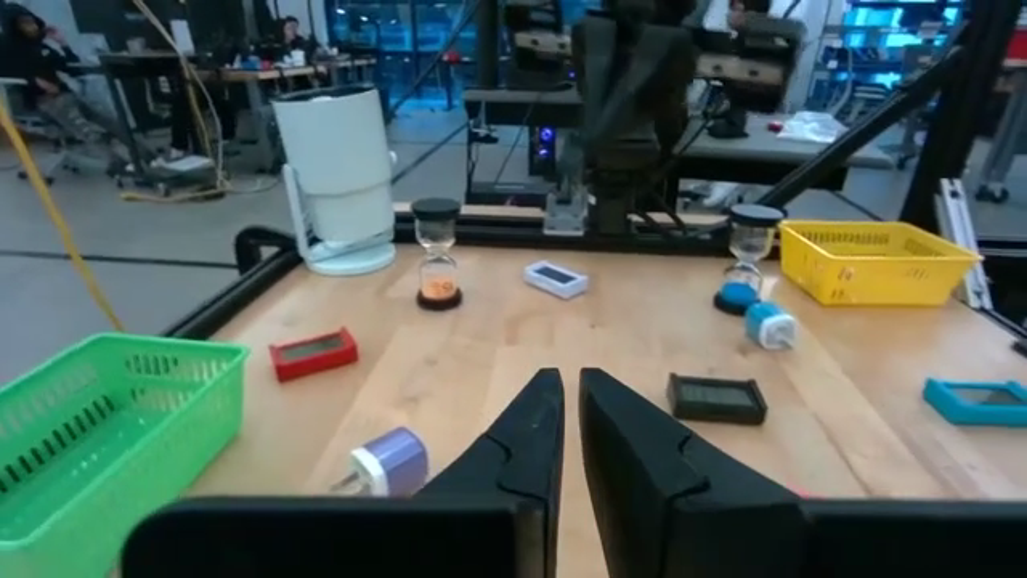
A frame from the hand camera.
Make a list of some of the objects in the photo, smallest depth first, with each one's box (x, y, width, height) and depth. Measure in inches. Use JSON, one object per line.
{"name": "purple cylindrical timer", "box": [350, 427, 78, 69], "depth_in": 11.2}
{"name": "green plastic basket", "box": [0, 334, 249, 244], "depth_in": 13.0}
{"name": "blue rectangular timer", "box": [923, 379, 104, 48], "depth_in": 13.9}
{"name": "black rectangular timer", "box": [668, 374, 99, 51], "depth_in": 14.2}
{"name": "red rectangular timer", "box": [270, 328, 88, 54], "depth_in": 15.5}
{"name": "hourglass", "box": [714, 204, 71, 112], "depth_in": 18.6}
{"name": "hourglass", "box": [411, 197, 51, 114], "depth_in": 19.1}
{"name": "yellow plastic basket", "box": [781, 220, 199, 87], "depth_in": 19.7}
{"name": "white cylindrical container", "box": [273, 87, 122, 157], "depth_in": 20.5}
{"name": "white digital timer", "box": [523, 260, 66, 39], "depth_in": 22.1}

